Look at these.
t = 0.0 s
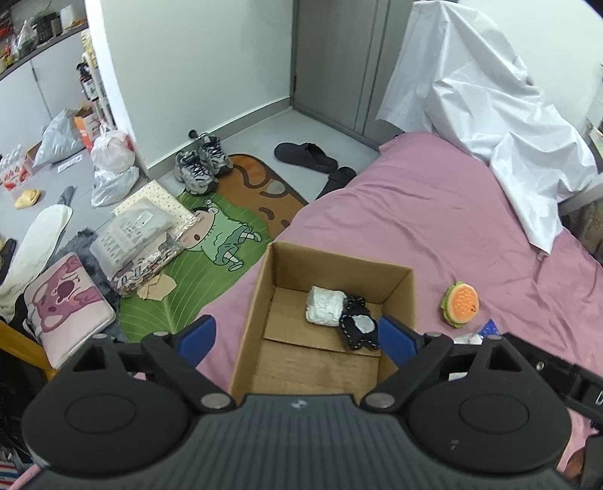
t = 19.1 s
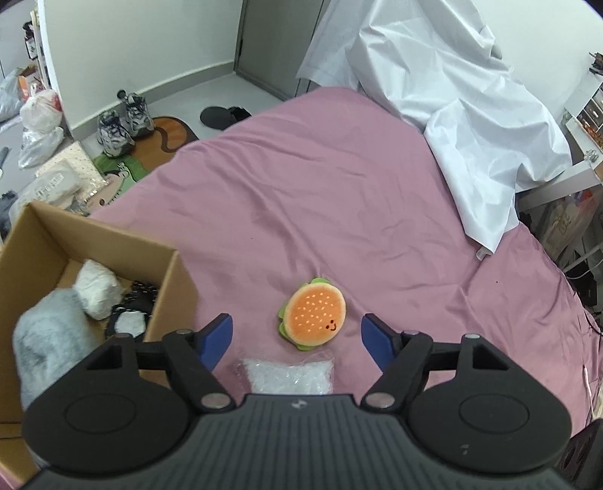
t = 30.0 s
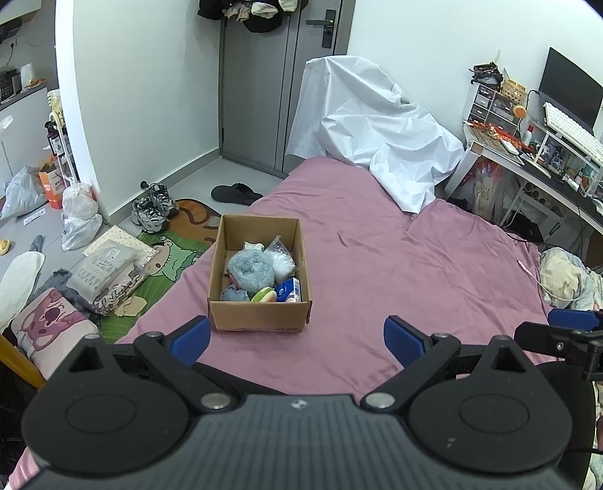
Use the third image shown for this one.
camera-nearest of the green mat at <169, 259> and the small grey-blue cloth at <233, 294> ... The small grey-blue cloth
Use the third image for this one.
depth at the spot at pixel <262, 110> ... 60 inches
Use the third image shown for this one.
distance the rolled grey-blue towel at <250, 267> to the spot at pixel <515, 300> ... 26 inches
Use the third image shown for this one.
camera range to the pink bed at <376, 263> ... 24 inches
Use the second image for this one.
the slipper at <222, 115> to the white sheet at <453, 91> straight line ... 33 inches
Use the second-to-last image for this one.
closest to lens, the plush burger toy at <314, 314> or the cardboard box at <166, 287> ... The cardboard box
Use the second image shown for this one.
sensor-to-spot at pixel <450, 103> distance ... 18 inches
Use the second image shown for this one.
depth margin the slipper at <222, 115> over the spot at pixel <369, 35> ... 23 inches
